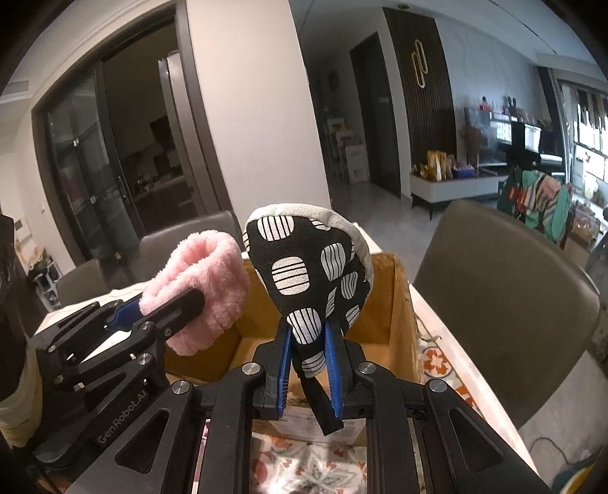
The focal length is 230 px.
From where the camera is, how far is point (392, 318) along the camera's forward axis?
0.25 m

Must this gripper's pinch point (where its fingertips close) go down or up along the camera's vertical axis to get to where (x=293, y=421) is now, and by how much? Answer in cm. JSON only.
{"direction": "down", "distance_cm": 8.0}

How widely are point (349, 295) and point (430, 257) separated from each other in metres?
0.38

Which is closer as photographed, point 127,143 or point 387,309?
point 387,309

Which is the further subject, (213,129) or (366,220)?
(366,220)

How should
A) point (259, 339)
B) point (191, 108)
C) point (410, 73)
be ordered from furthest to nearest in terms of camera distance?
point (410, 73), point (191, 108), point (259, 339)

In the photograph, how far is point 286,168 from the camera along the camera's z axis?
1276mm

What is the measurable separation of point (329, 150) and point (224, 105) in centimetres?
274.0

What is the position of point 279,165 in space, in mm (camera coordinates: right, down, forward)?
(-162, -552, 1258)

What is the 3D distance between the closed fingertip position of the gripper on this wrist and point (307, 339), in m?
0.03

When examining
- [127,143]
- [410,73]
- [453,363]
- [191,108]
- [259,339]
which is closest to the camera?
[453,363]

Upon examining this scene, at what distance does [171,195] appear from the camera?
2929 mm

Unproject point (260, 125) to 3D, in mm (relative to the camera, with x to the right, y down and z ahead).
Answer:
(-260, -749, 1118)

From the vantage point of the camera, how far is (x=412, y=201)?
2.35 metres

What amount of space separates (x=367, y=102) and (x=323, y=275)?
339.7 centimetres

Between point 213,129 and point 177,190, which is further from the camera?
point 177,190

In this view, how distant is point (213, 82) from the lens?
3.040ft

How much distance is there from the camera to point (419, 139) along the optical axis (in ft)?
6.50

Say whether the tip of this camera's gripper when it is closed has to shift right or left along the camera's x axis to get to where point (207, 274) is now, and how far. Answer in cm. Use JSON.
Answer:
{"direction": "left", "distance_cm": 6.4}

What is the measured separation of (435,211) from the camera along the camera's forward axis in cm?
214.4

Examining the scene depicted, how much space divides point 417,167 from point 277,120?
1674mm

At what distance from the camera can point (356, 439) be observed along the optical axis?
16.3 centimetres

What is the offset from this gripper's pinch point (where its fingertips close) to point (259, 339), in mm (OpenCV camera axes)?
(-73, 80, 205)

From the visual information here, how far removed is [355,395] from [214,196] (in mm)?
1500

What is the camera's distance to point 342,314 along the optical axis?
12.3cm

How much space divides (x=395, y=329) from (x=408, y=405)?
17.4 cm

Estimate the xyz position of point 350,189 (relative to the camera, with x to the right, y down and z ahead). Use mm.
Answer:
(619, -1035, 3219)
